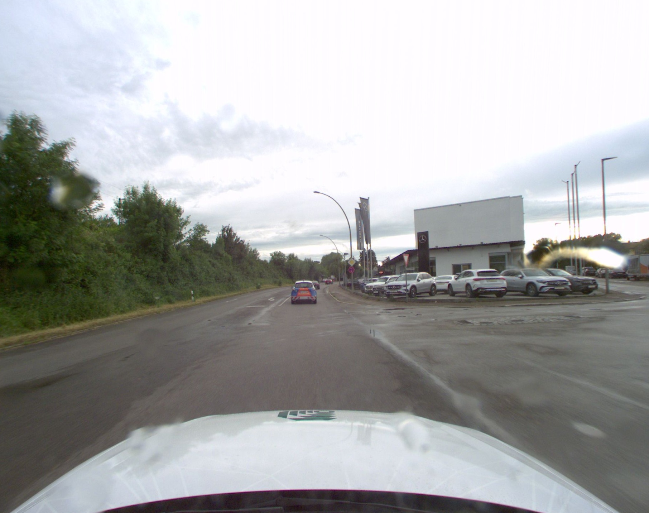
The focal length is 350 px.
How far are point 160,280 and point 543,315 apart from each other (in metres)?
25.5

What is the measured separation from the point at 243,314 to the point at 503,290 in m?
14.0

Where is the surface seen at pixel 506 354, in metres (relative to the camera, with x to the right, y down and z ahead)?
(3.47, 1.87, 6.86)

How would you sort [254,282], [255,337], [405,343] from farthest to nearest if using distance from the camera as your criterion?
[254,282], [255,337], [405,343]

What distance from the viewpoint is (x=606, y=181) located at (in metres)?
23.0

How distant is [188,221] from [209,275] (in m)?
6.42

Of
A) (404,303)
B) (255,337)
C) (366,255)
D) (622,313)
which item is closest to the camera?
(255,337)

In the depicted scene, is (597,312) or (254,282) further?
(254,282)

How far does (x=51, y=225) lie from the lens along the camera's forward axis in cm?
1375

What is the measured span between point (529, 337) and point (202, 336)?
8528 mm

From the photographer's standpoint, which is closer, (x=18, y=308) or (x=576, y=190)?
(x=18, y=308)

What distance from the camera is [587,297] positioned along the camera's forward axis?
1945 centimetres

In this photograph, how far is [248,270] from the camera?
197ft

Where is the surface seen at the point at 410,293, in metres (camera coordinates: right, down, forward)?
(5.29, 2.33, 22.05)

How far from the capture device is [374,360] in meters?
6.63

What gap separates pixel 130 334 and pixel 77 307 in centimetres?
659

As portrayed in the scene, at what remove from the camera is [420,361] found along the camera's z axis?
6.60 meters

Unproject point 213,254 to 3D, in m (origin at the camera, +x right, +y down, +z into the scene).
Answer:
(-15.34, -0.14, 46.53)

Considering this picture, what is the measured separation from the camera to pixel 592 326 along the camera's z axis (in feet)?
32.4

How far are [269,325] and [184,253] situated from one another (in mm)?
26270

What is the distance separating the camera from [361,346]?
812cm

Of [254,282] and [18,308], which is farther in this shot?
[254,282]

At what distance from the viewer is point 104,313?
17.3 metres
